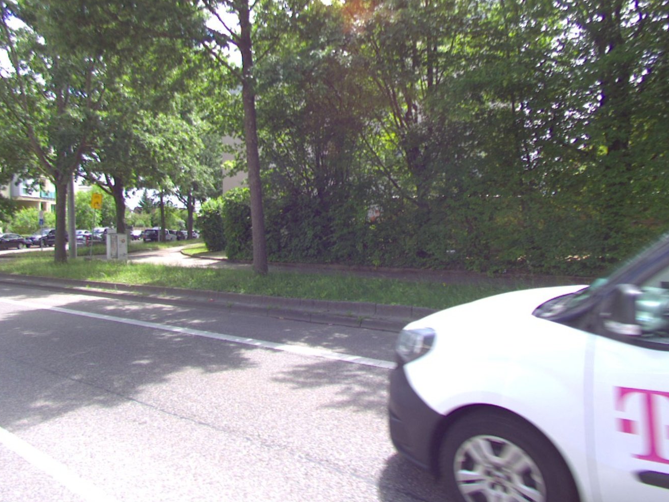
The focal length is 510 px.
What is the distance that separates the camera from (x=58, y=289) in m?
14.4

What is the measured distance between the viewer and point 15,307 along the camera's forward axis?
11527 mm

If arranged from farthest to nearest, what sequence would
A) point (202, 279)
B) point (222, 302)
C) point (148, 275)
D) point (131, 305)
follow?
point (148, 275)
point (202, 279)
point (131, 305)
point (222, 302)

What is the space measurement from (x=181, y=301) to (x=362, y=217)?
7021 mm

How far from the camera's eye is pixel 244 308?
963 centimetres

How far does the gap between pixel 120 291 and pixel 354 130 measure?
7.34 m

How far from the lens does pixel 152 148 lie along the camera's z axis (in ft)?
61.4

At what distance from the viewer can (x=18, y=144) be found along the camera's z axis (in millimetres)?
18339

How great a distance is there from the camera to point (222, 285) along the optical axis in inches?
451

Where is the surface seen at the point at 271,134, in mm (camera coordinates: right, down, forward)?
(-1756, -3136, 13826)

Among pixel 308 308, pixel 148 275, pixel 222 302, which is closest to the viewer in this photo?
pixel 308 308

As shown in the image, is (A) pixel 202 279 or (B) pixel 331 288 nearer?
(B) pixel 331 288

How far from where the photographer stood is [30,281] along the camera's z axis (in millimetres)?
15882

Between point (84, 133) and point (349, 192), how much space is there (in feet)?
31.2

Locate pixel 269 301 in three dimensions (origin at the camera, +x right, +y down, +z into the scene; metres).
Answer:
(-1.25, 0.92, 9.57)

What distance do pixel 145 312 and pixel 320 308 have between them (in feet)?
12.9

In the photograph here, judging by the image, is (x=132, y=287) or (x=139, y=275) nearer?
(x=132, y=287)

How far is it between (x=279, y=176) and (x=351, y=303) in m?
10.3

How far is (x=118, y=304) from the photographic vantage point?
38.4 feet

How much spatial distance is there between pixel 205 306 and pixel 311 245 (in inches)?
266

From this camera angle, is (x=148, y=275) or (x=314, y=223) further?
(x=314, y=223)

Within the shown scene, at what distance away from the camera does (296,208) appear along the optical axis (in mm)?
17559

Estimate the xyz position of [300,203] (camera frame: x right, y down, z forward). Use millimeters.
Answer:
(-1165, -1525, 16797)
